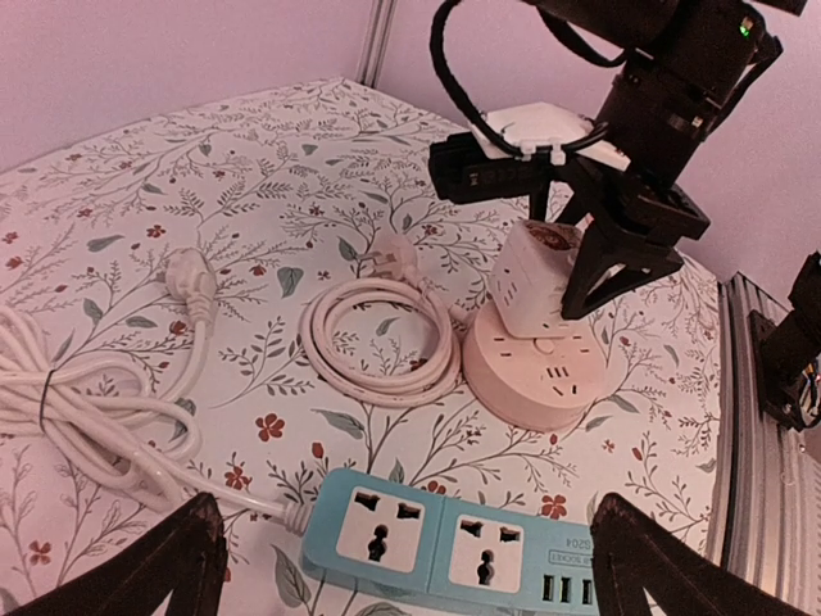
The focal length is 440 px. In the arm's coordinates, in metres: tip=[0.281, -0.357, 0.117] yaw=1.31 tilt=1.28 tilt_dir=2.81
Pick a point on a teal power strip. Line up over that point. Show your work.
Teal power strip: at (398, 542)
Going straight down, the gripper lands at: (346, 598)
Gap right in the picture ≈ 0.017 m
Gap up in the picture ≈ 0.022 m
Picture right, in the arm's axes = (cos(yaw), sin(yaw)) = (cos(1.31), sin(1.31)) = (0.258, 0.966)
Picture up, in the arm's axes = (-sin(yaw), cos(yaw)) = (-0.966, 0.258)
Move = gap right × picture right + gap up × picture up = 0.017 × (0.258, 0.966) + 0.022 × (-0.966, 0.258) = (-0.017, 0.022) m
Target = tip + move = (0.281, -0.357) + (-0.017, 0.022) = (0.264, -0.335) m
Length of the move = √((-0.017)² + 0.022²) = 0.028 m
Lined up before the move (within 0.02 m)? 0.028 ≥ 0.02, so no
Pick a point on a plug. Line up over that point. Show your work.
Plug: at (189, 275)
Going straight down, the gripper lands at: (346, 598)
Gap right in the picture ≈ -0.121 m
Gap up in the picture ≈ 0.163 m
Picture right, in the arm's axes = (cos(yaw), sin(yaw)) = (cos(1.31), sin(1.31)) = (0.258, 0.966)
Picture up, in the arm's axes = (-sin(yaw), cos(yaw)) = (-0.966, 0.258)
Move = gap right × picture right + gap up × picture up = -0.121 × (0.258, 0.966) + 0.163 × (-0.966, 0.258) = (-0.189, -0.075) m
Target = tip + move = (0.281, -0.357) + (-0.189, -0.075) = (0.092, -0.432) m
Length of the move = √((-0.189)² + (-0.075)²) = 0.203 m
Lined up before the move (within 0.02 m)? 0.203 ≥ 0.02, so no
